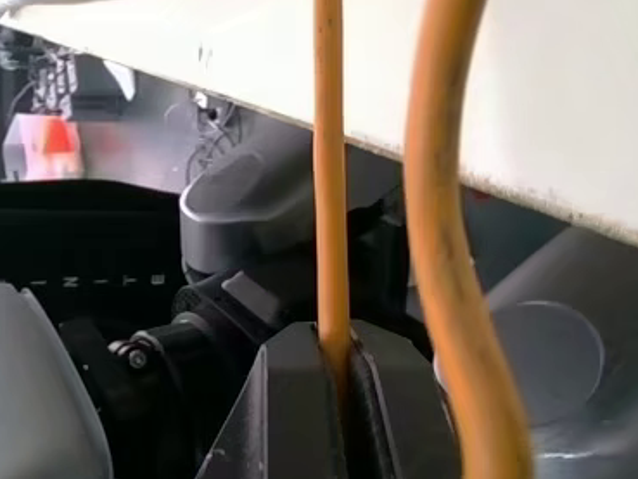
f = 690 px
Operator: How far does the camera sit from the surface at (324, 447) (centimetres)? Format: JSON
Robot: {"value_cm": 6.5}
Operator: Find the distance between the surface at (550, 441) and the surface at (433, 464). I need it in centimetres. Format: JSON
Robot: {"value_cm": 20.5}
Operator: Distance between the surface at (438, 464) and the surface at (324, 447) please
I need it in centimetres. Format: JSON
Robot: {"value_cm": 1.1}
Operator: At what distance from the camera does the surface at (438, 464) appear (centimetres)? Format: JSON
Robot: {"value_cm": 6.4}
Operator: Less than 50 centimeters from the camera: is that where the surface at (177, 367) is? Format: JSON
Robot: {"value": true}
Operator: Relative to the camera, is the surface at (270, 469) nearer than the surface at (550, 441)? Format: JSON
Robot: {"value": true}
